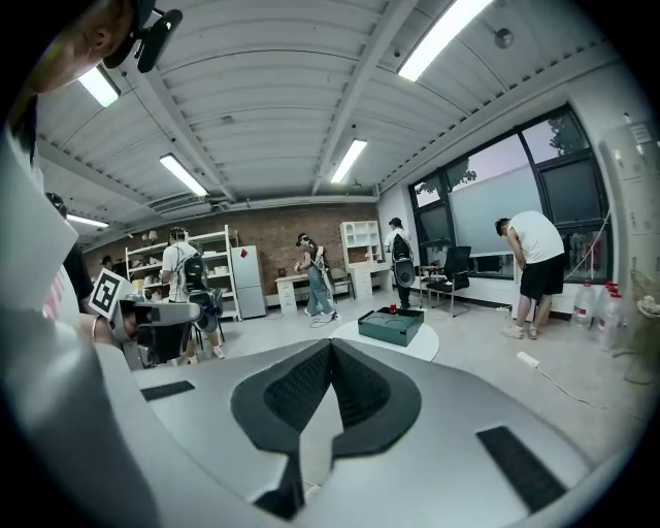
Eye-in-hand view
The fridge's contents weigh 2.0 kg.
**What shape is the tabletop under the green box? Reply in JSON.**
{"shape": "round"}

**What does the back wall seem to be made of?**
Brick

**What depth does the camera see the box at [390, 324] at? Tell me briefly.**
That's 0.66 m.

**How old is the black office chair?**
I can't tell the chair's age from the photo.

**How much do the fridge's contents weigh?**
2.0 kg

